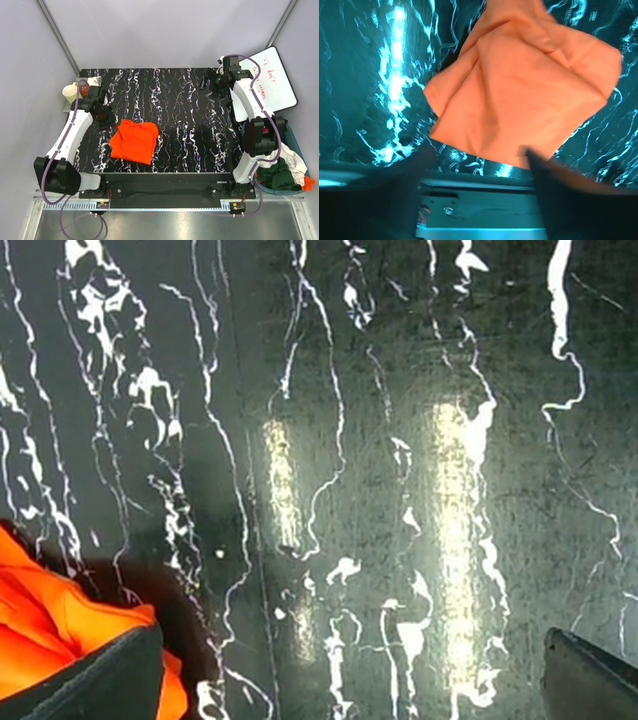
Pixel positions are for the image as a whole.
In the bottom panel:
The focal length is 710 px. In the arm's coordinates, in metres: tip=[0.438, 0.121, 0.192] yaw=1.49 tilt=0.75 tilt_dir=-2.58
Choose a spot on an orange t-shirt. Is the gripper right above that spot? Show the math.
Orange t-shirt: at (4, 635)
Going straight down, the gripper lands at: (560, 486)
Error right in the image: about -0.345 m
Error up in the image: about -0.124 m
Image right, in the arm's axes = (cos(yaw), sin(yaw)) = (cos(1.49), sin(1.49)) = (0.081, 0.997)
Image up, in the arm's axes = (-sin(yaw), cos(yaw)) = (-0.997, 0.081)
Move = error right * image right + error up * image up = -0.345 * (0.081, 0.997) + (-0.124) * (-0.997, 0.081) = (0.096, -0.354) m
Goal = tip + move = (0.438, 0.121) + (0.096, -0.354) = (0.534, -0.233) m
Length of the move = sqrt(0.096^2 + (-0.354)^2) = 0.367 m
Lined up (within 0.02 m)? 0.367 >= 0.02, so no
